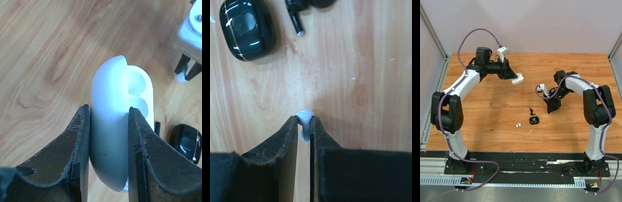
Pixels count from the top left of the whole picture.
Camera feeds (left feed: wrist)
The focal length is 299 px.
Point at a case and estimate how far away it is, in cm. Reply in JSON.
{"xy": [119, 110], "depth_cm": 13.4}
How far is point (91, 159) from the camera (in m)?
0.134
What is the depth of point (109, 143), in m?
0.129
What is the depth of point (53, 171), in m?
0.074
